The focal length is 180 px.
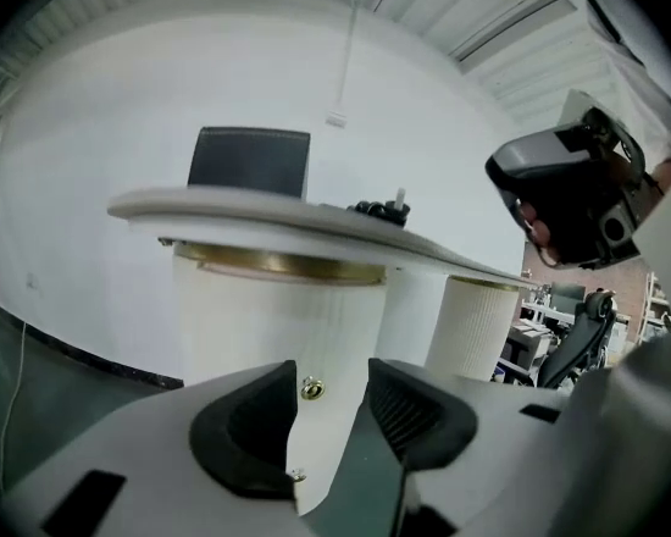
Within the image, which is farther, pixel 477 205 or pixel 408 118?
pixel 477 205

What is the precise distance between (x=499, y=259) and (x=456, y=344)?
1.09 metres

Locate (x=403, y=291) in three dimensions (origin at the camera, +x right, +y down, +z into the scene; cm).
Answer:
(31.9, 10.5, 83.5)

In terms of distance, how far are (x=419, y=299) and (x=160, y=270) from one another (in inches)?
46.12

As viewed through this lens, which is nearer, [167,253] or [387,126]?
[167,253]

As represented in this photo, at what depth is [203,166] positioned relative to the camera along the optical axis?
0.15m

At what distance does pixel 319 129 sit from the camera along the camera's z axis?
68.3cm

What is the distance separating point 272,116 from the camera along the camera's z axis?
0.62 metres

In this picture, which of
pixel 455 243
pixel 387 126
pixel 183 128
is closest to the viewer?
pixel 183 128

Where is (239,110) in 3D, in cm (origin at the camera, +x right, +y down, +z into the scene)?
(-39.3, -66.4, 57.5)

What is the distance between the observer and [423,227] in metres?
0.90

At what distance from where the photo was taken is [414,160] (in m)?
0.84

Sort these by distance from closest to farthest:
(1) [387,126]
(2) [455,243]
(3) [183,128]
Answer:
(3) [183,128] < (1) [387,126] < (2) [455,243]

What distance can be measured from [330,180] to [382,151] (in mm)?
311

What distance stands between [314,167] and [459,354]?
91.7 cm

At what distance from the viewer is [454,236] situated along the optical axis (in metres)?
0.97

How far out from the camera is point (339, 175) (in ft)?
2.41

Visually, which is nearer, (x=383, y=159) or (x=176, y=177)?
(x=176, y=177)

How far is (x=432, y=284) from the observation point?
889 mm

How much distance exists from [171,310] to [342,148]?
1.01m

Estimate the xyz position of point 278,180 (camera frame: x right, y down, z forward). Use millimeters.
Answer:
(-54, -85, 162)

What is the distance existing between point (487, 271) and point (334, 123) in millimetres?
813

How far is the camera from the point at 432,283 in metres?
0.89
